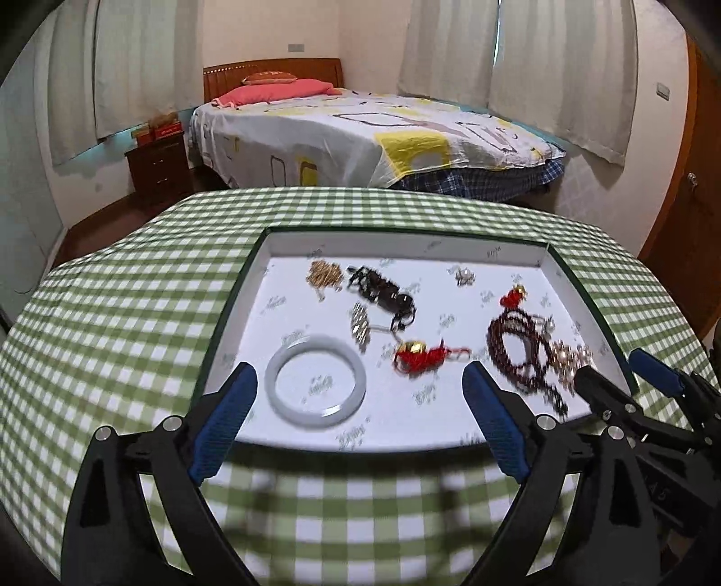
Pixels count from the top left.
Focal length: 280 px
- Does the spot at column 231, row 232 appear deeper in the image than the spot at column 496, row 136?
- no
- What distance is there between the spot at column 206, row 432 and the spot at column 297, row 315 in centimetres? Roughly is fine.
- about 17 centimeters
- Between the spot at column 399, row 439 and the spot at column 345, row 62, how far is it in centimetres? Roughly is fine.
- about 303 centimeters
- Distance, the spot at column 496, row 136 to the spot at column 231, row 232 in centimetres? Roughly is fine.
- about 107 centimeters
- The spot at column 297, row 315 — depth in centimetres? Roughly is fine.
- about 23 centimeters
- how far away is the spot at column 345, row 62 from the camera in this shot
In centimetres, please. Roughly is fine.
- about 206 centimeters
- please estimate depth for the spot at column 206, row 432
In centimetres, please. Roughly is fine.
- about 7 centimeters
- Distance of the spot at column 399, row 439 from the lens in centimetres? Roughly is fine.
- about 16 centimeters
